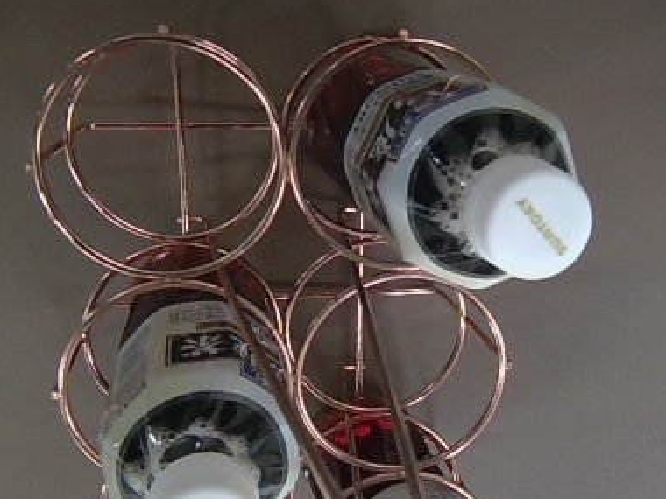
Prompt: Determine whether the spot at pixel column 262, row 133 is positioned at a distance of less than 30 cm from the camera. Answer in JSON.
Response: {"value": false}

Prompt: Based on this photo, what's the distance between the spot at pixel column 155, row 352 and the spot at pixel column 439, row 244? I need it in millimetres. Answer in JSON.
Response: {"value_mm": 118}

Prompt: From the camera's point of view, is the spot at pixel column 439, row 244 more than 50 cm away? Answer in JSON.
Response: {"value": false}

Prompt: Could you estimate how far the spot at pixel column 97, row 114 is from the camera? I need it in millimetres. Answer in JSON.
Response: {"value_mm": 418}

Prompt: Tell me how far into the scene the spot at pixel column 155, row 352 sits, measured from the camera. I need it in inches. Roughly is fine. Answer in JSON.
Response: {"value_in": 12}

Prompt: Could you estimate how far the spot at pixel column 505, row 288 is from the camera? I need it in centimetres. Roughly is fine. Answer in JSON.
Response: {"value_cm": 44}

